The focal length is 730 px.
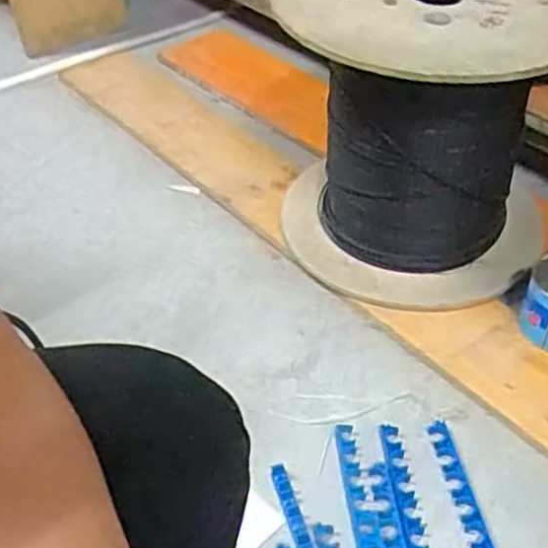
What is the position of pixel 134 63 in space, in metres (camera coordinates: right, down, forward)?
(-0.271, -0.414, 1.513)

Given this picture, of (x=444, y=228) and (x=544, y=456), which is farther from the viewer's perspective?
(x=444, y=228)

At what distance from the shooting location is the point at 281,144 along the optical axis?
4.096ft

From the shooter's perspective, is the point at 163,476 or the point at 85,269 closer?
the point at 163,476

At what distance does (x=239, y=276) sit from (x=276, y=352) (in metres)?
0.162

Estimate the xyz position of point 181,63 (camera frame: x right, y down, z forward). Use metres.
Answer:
(-0.181, -0.422, 1.533)

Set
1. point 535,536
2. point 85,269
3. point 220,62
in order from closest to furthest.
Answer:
point 535,536 < point 85,269 < point 220,62

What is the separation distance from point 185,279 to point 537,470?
0.546 m

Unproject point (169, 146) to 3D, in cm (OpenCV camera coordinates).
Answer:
(-17.3, -21.2, 126.7)

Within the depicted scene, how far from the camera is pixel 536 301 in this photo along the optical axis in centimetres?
87.2

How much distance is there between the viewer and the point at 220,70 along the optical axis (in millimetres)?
1465

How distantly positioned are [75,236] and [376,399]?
556mm

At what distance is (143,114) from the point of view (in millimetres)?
1355

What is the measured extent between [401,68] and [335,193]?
0.881 feet

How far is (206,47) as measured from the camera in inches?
59.10

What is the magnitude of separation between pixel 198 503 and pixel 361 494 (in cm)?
41.1

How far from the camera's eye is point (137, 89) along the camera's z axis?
143.5 centimetres

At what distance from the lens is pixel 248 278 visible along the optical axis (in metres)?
1.042

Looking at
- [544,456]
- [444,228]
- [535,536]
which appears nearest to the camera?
[535,536]

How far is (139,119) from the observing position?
134.4 centimetres

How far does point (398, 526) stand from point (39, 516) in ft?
1.791

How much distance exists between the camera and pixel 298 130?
1.291 metres
